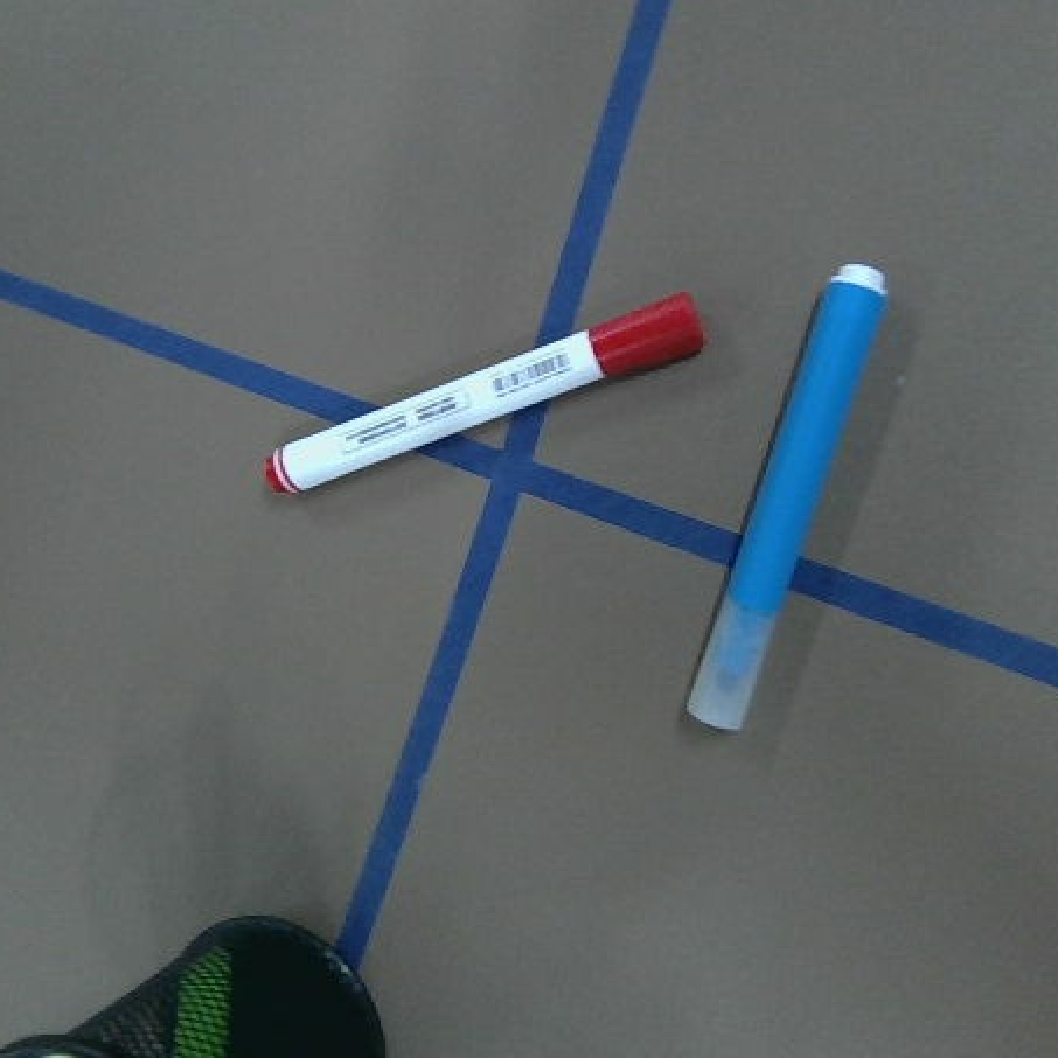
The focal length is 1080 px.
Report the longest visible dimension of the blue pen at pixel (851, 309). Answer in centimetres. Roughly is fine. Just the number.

13

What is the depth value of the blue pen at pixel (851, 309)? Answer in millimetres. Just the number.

292

